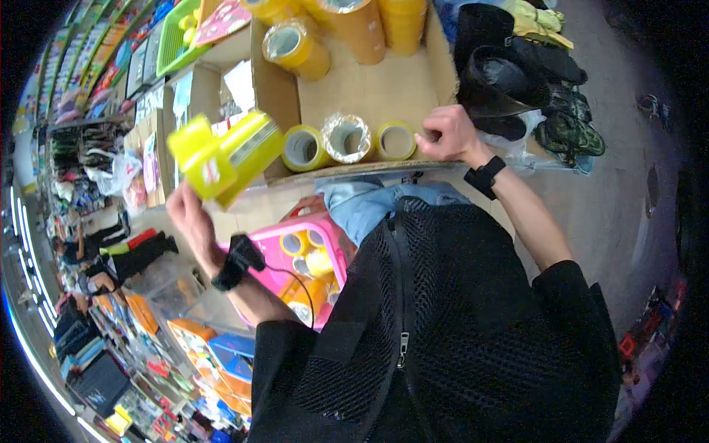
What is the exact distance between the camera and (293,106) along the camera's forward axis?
1.727 feet

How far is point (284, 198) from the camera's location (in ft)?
4.615

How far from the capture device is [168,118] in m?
0.588

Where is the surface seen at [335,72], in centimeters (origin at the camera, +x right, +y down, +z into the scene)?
(-2.5, -39.3, 51.4)

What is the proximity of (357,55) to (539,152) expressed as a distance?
1.799 feet

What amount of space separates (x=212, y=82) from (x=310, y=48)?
1.155ft

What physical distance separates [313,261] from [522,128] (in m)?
0.781

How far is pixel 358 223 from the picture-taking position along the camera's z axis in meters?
0.568

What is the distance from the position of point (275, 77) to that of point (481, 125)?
493mm

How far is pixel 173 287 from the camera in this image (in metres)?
1.599

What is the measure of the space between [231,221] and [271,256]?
2.664ft

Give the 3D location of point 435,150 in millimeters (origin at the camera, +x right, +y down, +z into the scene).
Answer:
(130, -101, 298)

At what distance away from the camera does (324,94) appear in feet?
1.786

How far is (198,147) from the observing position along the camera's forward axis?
193 millimetres

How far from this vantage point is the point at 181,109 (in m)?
0.585

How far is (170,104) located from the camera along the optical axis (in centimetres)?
58.3

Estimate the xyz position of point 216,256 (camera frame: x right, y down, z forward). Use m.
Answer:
(-0.173, 0.048, 0.270)
